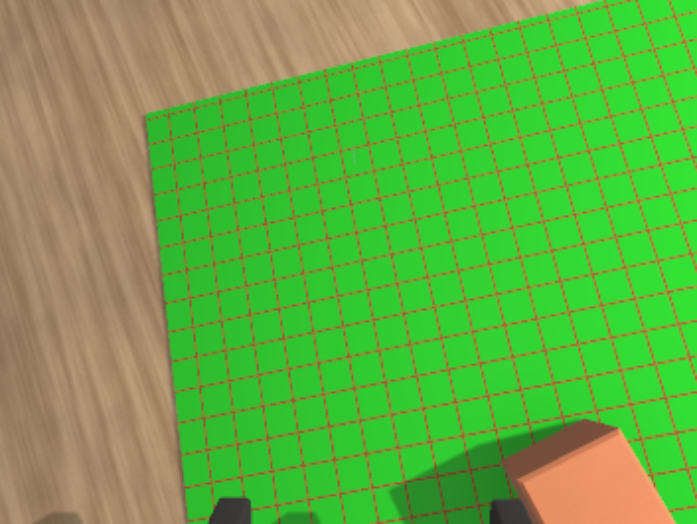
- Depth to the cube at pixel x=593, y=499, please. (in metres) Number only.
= 0.153
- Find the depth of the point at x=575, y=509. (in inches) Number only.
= 6.0
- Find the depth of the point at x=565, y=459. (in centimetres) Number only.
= 15.8
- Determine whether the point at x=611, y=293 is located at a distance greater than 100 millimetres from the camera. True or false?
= true
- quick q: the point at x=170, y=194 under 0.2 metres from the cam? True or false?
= false
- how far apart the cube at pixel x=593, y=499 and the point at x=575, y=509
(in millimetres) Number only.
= 7
